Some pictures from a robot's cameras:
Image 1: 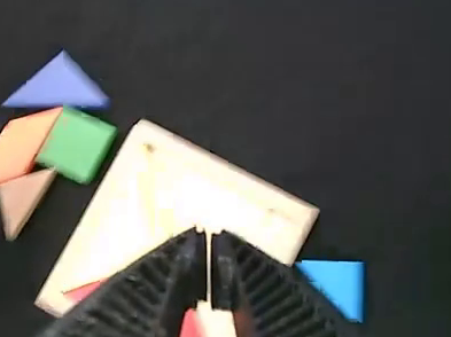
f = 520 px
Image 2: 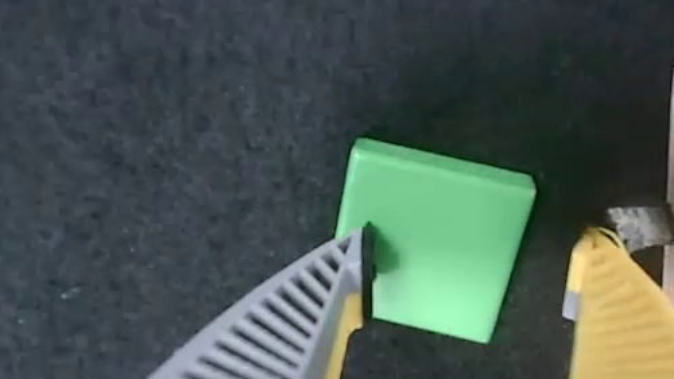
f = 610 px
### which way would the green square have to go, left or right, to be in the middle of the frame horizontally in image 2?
Left

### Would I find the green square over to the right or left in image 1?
Left

